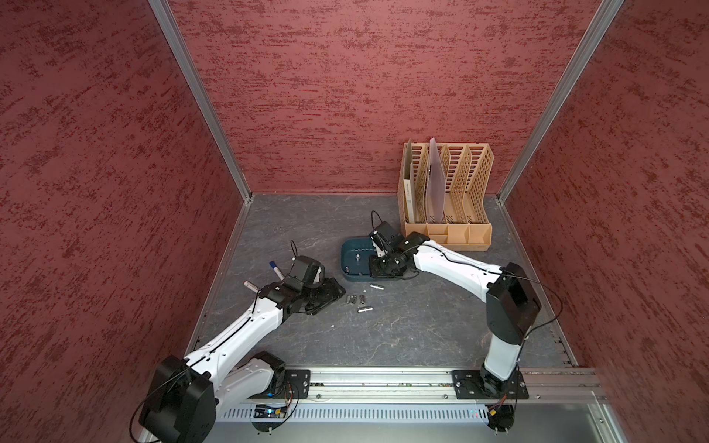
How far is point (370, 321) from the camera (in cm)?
87.1
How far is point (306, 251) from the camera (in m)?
1.042
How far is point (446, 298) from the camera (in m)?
0.926
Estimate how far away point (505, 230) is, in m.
1.124
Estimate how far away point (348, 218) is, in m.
1.146
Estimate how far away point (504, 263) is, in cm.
101.7
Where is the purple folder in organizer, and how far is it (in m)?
(435, 215), 1.153 m
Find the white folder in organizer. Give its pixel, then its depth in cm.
(407, 188), 88.5 cm
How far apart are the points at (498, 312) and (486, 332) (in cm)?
44.7
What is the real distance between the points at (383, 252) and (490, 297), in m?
0.302
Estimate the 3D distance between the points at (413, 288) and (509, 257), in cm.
41.1
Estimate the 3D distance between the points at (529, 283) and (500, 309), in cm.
8.8
